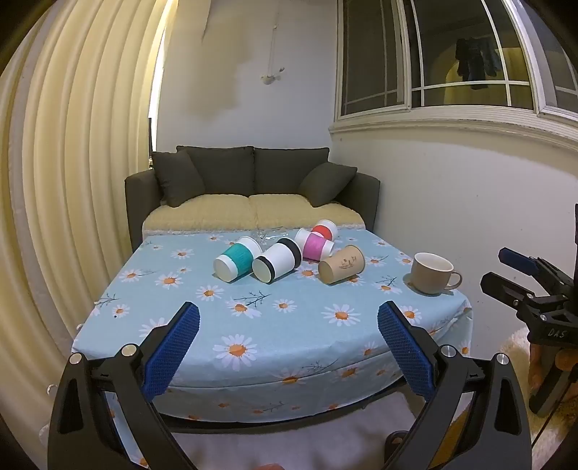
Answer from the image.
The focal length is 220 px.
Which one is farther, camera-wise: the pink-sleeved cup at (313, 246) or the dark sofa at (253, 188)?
dark sofa

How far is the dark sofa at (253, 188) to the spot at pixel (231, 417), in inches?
54.2

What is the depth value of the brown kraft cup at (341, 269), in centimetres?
44.5

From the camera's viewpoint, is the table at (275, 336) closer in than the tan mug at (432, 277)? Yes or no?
yes

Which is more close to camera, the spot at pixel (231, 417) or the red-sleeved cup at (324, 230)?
spot at pixel (231, 417)

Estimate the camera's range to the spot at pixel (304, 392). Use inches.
12.5

